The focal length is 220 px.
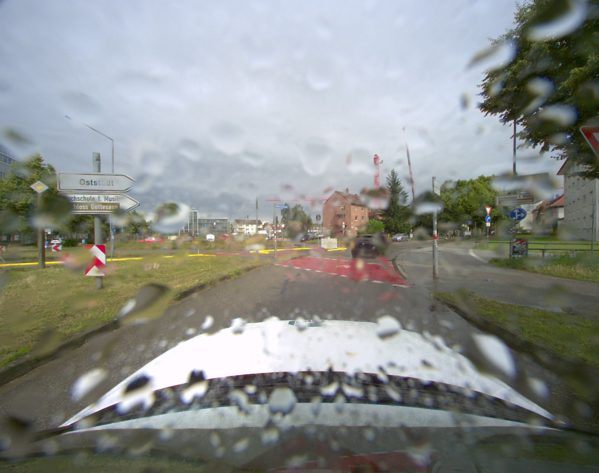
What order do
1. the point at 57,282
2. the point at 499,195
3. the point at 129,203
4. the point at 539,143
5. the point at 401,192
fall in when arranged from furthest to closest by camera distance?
the point at 401,192 → the point at 499,195 → the point at 57,282 → the point at 129,203 → the point at 539,143

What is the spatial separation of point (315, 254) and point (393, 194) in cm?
5131

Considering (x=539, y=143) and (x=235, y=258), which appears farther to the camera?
(x=235, y=258)

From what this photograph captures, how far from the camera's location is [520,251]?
56.2ft

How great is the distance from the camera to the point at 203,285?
6333 mm

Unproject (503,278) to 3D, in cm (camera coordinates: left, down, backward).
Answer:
(-637, 138, -716)

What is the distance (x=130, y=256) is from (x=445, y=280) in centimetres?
941

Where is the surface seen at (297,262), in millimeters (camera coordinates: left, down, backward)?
(335, 1484, -12477)

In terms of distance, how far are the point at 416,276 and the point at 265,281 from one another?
5.34 metres

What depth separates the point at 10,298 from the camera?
4716 mm

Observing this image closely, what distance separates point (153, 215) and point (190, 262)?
6.29 metres

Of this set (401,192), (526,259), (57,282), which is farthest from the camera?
(401,192)

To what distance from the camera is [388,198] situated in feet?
193

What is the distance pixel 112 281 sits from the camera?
5.87 m

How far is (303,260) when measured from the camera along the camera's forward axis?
1335cm

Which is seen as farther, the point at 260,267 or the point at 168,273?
the point at 260,267

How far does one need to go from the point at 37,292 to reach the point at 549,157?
33.8 ft

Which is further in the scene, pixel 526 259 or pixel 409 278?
pixel 526 259

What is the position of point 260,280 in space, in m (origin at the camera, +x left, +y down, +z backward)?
(1.44, 1.49, -7.42)

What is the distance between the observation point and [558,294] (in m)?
5.33

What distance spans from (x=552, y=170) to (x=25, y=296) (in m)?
10.0

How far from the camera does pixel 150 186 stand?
5769mm

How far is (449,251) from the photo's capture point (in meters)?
17.8
